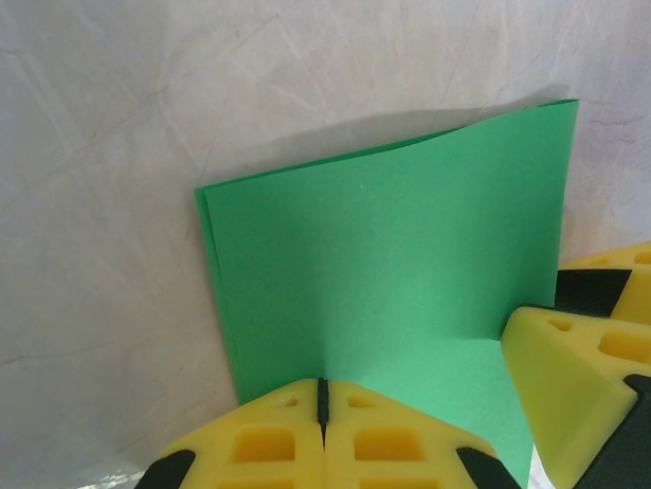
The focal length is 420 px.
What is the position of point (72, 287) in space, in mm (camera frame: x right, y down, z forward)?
(-37, 6, 60)

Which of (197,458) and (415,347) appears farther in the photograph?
(415,347)

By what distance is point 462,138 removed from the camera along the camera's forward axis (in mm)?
89

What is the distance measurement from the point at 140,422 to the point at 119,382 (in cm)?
1.0

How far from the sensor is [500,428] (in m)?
0.141

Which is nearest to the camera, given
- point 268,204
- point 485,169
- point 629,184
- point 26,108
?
point 26,108

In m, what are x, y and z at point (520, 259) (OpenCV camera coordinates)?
(0.054, 0.004, 0.115)

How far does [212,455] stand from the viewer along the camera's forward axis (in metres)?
0.061

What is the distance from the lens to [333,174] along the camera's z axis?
7.6 centimetres

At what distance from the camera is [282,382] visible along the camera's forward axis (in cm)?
8.7

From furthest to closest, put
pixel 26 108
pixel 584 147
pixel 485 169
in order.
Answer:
pixel 584 147 → pixel 485 169 → pixel 26 108

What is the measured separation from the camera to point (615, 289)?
12.3 centimetres

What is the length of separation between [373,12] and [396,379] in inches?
3.24

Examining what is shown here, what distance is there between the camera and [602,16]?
10.1 centimetres

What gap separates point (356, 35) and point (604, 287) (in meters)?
0.107

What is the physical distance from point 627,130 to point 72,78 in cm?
14.4

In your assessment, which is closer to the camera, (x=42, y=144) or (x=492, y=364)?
(x=42, y=144)

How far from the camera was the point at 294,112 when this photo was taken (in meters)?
0.069

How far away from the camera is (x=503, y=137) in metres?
0.096

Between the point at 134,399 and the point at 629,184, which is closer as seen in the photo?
the point at 134,399

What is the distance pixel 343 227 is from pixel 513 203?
2.02 inches

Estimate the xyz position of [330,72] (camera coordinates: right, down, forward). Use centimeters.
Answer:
(0.1, -2.9, 7.0)

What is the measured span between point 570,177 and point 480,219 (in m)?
0.039
